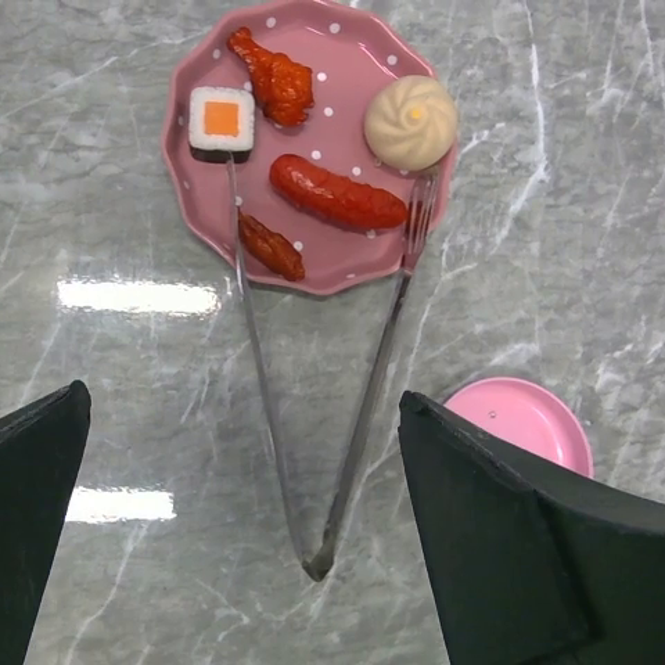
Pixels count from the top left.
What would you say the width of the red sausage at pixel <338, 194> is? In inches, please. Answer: approx. 1.2 inches
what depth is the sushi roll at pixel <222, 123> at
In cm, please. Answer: approx. 33.6 centimetres
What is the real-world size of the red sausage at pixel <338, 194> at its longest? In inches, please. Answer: approx. 3.6 inches
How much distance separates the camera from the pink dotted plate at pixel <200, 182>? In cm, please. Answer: approx. 35.5 centimetres
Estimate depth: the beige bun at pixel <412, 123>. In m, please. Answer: approx. 0.336 metres
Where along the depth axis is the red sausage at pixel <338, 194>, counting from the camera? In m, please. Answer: approx. 0.342 metres
